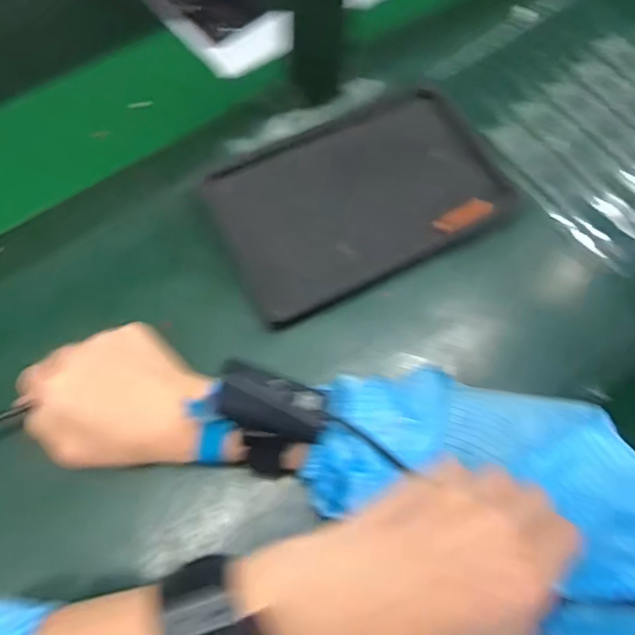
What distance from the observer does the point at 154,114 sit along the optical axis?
1.683 ft

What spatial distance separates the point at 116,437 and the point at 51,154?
29.8 cm

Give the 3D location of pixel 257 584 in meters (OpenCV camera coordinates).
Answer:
(-0.026, 0.116, 0.231)

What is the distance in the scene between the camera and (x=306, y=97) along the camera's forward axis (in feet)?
1.644

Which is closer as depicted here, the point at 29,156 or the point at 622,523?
the point at 622,523

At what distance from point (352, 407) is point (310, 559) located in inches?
4.58

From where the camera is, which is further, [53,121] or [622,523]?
[53,121]

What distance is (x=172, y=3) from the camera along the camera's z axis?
56.4 centimetres

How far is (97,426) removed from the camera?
0.346 meters

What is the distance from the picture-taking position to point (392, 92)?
50.4 cm

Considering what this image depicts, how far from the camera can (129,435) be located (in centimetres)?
34.8

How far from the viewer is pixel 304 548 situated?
0.803 feet

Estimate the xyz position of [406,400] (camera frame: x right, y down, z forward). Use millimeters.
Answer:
(57, 53, 346)

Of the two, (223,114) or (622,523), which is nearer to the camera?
(622,523)

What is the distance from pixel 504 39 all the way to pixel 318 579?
0.536 meters

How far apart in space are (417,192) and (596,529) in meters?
0.296

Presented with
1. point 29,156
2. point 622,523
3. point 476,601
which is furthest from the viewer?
point 29,156

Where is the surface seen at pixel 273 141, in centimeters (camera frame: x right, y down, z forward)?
(-4.0, -15.9, 48.8)

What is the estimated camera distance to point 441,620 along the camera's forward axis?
0.224 metres

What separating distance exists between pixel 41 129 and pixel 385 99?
32.3 centimetres

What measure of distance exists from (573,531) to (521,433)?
8.4 cm

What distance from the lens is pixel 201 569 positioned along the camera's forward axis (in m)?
0.240

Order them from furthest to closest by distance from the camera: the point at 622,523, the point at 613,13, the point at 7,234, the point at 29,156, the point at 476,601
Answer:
the point at 613,13 > the point at 29,156 > the point at 7,234 > the point at 622,523 > the point at 476,601
